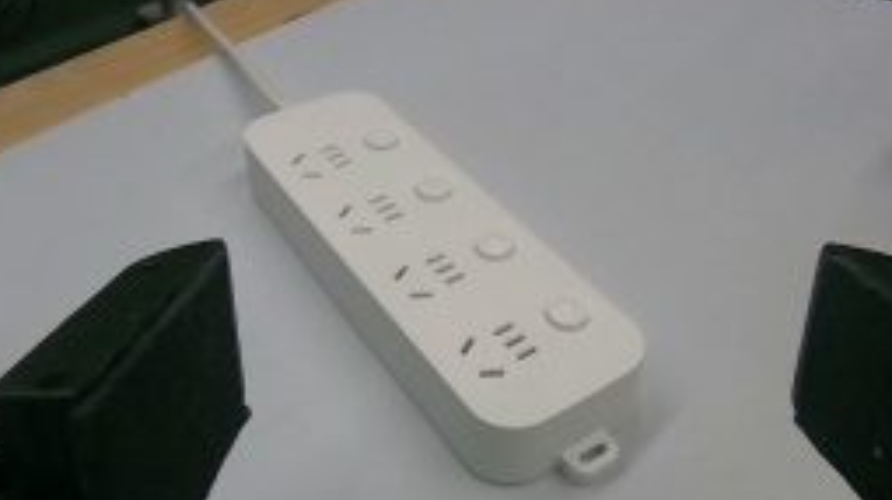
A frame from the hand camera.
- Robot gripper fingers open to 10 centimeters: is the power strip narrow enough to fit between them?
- yes
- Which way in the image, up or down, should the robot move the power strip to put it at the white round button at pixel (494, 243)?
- up
